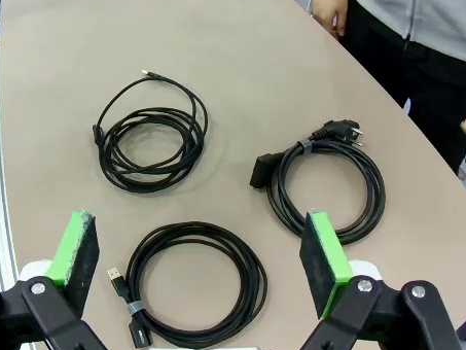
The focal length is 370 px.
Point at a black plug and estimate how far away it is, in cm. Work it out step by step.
Position in the image: (265, 164)
Edge pixels: (254, 187), (271, 153)
Size in pixels = √((271 - 254)² + (187 - 153)²) = 38 px
Actual size ≈ 4.8 cm
Distance from the camera = focal length × actual size / size in pixels = 370 × 4.8 / 38 = 46.7 cm
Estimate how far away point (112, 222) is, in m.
0.457
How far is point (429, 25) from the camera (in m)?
0.543
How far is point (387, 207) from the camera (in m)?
0.426
